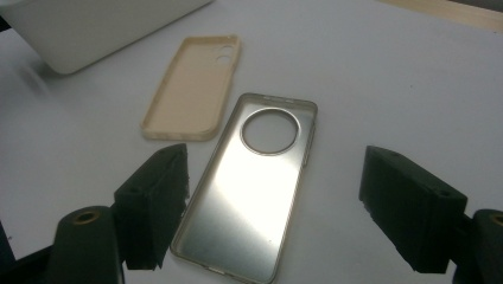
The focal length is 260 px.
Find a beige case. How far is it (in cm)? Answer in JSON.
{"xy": [188, 105], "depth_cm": 28.1}
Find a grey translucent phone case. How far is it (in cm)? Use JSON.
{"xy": [229, 237], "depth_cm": 19.2}
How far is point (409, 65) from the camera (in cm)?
28.4
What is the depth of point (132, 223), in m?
0.067
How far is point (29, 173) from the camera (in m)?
0.248
